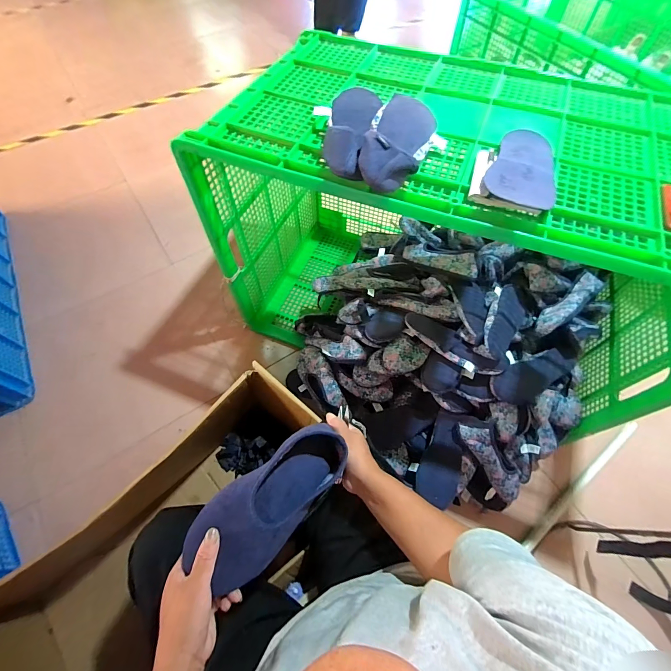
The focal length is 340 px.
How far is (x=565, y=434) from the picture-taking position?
886 millimetres

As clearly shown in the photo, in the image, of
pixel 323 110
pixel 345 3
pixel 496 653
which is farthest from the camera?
pixel 345 3

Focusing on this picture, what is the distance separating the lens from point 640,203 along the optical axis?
56.3 centimetres

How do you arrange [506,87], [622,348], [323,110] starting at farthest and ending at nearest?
[622,348] > [506,87] > [323,110]

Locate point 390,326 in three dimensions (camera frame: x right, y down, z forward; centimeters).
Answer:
(14.5, -2.5, 90.8)

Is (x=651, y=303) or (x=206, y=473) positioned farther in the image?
(x=206, y=473)

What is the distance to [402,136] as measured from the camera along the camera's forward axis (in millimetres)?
555

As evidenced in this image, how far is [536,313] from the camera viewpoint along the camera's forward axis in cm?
94.0

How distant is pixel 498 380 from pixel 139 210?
5.039 feet

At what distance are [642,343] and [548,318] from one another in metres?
0.190

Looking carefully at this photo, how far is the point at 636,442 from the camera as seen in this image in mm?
1317

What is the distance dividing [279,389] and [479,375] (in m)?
0.497

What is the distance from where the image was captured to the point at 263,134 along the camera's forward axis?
65.8 cm

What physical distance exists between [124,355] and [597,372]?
4.604 ft

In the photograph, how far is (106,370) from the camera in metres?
1.091

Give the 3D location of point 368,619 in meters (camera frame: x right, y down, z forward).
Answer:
(0.033, 0.278, 0.335)

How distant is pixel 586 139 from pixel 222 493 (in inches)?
34.59

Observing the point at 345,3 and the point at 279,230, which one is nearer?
the point at 279,230

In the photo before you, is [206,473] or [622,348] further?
[206,473]

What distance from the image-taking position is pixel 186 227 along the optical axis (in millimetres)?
1371

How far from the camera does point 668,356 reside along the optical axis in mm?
682

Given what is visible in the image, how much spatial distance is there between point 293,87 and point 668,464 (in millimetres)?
1715

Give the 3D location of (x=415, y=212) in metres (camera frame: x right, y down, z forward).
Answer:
(0.124, -0.191, 0.531)
